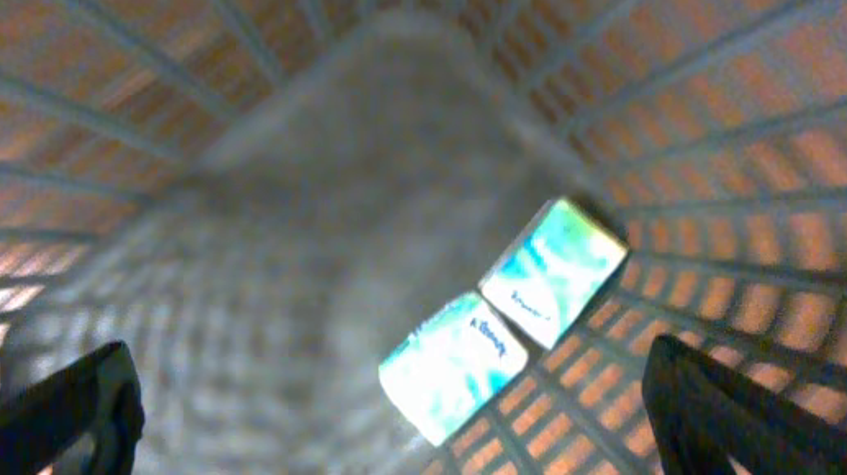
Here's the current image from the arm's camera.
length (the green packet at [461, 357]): 8.0 cm
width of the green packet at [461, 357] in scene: 5.7 cm
